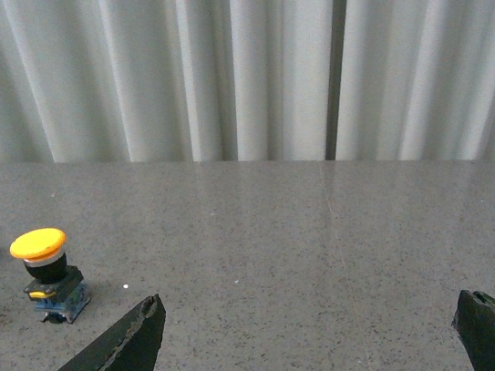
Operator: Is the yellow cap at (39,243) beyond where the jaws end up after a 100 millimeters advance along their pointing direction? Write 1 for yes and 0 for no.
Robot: 1
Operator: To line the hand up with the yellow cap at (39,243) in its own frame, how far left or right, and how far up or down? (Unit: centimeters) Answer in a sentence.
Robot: To line the gripper up with the yellow cap at (39,243) in its own frame, it should move 19.2 centimeters left and 8.8 centimeters down.
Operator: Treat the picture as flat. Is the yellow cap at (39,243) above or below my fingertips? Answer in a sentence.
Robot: The yellow cap at (39,243) appears above the fingertips in the picture.
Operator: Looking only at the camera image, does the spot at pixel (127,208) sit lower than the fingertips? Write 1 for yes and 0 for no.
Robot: 0.
